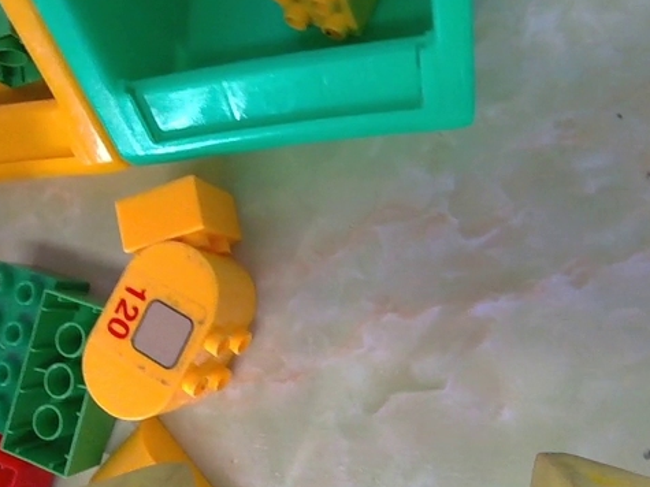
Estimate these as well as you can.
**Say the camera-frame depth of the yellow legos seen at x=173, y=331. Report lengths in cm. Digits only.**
17.8

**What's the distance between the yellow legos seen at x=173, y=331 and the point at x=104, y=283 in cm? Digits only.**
6.5

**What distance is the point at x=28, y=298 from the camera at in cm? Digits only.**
21.2

